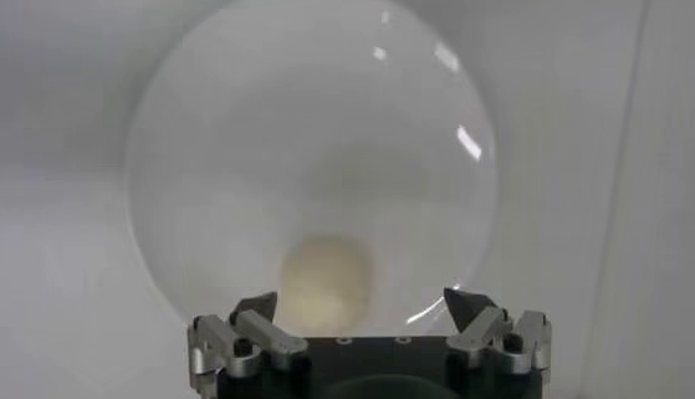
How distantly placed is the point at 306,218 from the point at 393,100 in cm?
13.2

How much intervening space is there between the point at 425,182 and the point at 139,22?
27.2 cm

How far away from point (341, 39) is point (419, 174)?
0.140 meters

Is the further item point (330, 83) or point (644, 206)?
point (644, 206)

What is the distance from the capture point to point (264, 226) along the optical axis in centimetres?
35.0

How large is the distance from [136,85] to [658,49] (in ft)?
1.713

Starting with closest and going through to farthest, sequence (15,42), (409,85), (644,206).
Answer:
(15,42) → (409,85) → (644,206)

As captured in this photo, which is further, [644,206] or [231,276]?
[644,206]

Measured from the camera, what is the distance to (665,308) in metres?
0.409

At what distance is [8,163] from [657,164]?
59.1cm

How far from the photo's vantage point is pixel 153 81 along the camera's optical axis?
1.014ft

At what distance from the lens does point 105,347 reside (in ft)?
1.059

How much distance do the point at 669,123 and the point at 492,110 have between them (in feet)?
0.626

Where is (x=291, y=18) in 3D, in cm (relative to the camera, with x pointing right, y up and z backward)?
(-4.6, 14.7, -33.4)

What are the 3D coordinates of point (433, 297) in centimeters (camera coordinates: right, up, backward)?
(8.5, -9.7, -40.7)

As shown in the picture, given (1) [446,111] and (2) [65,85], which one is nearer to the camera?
(2) [65,85]

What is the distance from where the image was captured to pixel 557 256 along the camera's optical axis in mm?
454

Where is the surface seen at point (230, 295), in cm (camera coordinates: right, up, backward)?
(-9.8, -8.0, -34.5)

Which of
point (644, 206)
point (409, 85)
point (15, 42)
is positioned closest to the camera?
point (15, 42)

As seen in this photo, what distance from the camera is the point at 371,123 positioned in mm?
370

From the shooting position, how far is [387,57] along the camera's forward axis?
36.7 cm

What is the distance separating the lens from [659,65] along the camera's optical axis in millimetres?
443

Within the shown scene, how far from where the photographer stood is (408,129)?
0.382m
